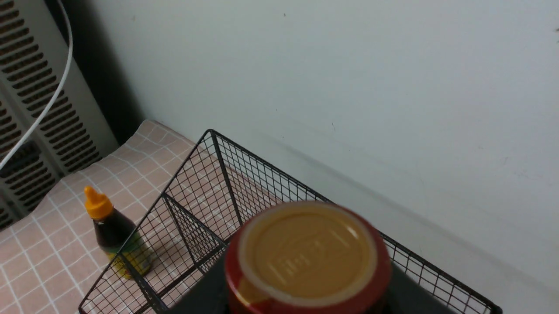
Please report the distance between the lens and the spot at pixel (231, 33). The z-distance from the camera to the spot at pixel (231, 33) is 52.2 cm.
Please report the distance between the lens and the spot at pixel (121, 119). The z-distance from the camera to the spot at pixel (121, 119) is 106.0 cm.
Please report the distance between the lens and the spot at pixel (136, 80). The z-distance from the camera to the spot at pixel (136, 80) is 86.4 cm.
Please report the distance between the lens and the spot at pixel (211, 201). The z-distance from the camera to the spot at pixel (211, 201) is 74.3 cm.
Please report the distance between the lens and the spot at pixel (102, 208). The z-distance from the camera to the spot at pixel (102, 208) is 52.4 cm.
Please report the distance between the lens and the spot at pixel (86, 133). The z-distance from the camera to the spot at pixel (86, 133) is 87.6 cm.
